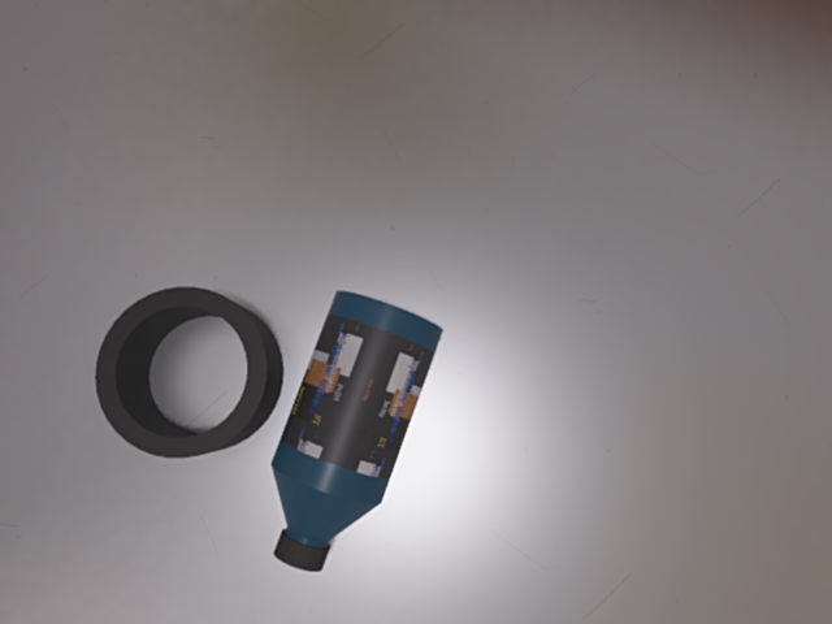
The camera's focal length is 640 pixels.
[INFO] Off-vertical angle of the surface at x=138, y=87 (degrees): 90°
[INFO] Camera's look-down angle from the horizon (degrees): 82°
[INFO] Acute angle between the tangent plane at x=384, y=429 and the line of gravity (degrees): 50°
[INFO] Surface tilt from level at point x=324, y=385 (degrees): 31°
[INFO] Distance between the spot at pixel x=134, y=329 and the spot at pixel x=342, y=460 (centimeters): 14.7 cm
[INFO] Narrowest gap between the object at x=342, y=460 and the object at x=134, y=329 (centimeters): 1.6 cm
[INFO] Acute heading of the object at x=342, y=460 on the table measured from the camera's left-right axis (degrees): 70°
